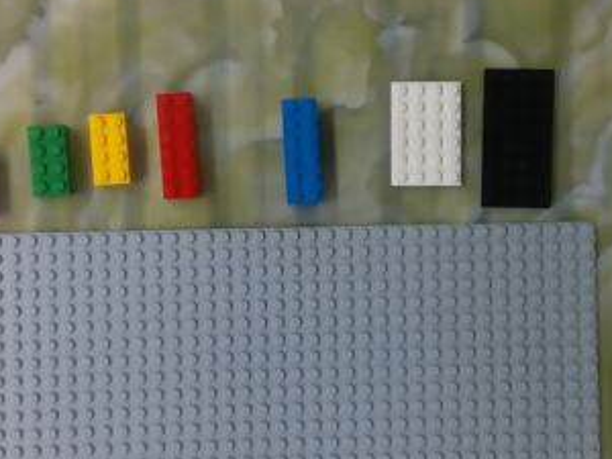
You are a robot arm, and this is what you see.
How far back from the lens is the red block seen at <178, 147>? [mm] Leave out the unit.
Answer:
413
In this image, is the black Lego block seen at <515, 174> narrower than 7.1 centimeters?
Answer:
yes
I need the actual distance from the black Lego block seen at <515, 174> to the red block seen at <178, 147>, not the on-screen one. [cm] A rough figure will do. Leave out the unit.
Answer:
15
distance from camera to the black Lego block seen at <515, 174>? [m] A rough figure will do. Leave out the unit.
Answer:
0.42
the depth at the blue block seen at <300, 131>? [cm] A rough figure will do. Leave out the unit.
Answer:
41
